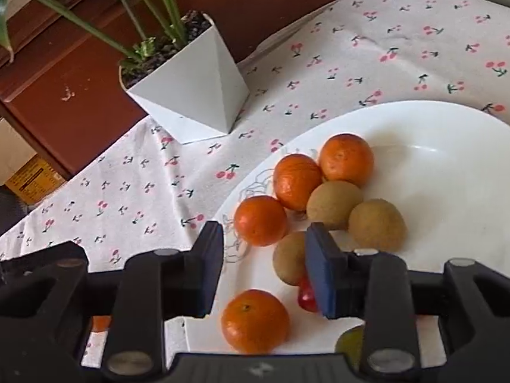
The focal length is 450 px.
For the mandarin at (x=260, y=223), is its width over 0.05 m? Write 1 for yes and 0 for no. 0
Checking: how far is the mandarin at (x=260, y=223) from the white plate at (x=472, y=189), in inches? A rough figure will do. They're about 5 in apart.
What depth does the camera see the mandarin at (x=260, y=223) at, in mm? About 240 mm from the camera.
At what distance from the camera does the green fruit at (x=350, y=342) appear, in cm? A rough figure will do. Roughly 16 cm.
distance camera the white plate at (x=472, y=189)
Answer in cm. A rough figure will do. I'd say 21 cm.
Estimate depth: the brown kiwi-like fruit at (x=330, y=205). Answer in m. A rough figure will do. 0.22 m from the camera.
